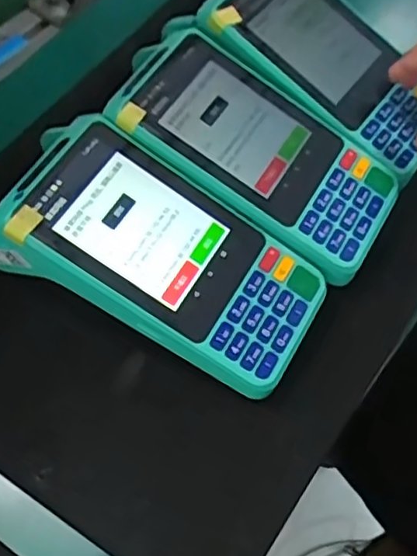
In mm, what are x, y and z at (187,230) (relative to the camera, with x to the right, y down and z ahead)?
(-10, -23, 302)

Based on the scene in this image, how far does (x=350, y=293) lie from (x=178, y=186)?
10.5 cm

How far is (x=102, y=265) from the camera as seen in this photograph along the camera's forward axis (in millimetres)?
286

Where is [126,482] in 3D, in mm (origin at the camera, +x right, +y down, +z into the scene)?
(-37, 94, 284)

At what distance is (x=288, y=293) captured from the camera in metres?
0.303

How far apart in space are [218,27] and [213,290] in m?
0.151

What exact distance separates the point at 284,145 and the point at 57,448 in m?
0.189

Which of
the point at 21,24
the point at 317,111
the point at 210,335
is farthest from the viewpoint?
the point at 21,24

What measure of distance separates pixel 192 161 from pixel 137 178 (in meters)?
0.029

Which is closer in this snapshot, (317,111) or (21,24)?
(317,111)

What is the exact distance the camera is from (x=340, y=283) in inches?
12.62

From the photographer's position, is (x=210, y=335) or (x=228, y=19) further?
(x=228, y=19)

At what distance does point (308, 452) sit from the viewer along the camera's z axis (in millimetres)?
288

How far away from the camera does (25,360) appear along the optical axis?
321mm

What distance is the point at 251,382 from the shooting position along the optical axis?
0.928 feet

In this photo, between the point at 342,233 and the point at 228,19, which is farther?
the point at 228,19

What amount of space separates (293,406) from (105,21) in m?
0.324

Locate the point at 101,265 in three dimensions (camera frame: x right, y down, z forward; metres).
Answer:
(-0.048, -0.005, 0.285)

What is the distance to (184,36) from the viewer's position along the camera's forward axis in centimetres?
33.9

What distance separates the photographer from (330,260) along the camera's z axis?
312 mm

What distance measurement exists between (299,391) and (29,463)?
130mm

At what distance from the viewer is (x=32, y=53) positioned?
442mm

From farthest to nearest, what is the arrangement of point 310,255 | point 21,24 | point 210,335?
point 21,24 → point 310,255 → point 210,335
